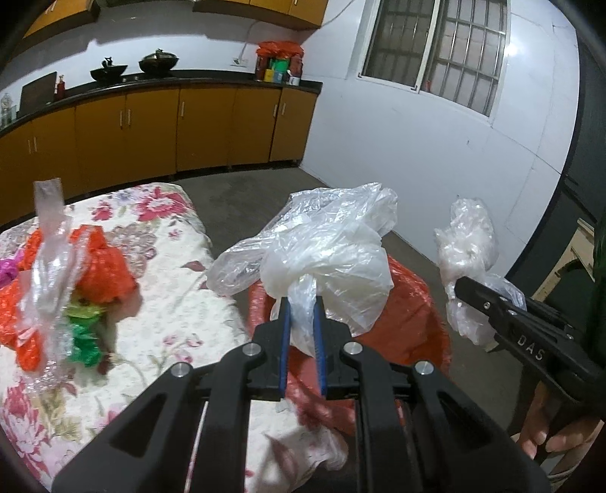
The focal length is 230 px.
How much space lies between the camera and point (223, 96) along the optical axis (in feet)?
4.364

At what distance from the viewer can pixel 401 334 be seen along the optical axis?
0.357 meters

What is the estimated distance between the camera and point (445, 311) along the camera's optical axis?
39.71 inches

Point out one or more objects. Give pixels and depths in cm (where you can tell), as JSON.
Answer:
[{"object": "crumpled clear plastic bag", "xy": [321, 250]}, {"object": "flowered cloth", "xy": [171, 288], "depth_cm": 24.8}, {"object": "green scrap", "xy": [85, 334]}]

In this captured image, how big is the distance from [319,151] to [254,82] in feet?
2.746

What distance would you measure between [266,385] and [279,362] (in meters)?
0.011

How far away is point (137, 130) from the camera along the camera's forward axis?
1.101 meters

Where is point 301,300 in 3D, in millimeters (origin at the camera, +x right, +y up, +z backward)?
(0, -27, -118)

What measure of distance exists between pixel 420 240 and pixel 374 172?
1.919 feet

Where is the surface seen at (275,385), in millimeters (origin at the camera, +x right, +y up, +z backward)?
(-8, -41, -61)

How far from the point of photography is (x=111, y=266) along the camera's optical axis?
182 mm

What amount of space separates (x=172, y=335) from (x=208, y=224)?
1.084 m

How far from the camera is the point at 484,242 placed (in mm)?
154

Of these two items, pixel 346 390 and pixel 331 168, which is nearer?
pixel 346 390

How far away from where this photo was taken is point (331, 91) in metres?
1.625

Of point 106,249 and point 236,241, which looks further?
point 236,241

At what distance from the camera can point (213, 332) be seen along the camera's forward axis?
218 millimetres

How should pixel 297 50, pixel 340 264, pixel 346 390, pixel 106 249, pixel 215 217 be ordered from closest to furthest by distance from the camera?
pixel 346 390 < pixel 340 264 < pixel 106 249 < pixel 215 217 < pixel 297 50
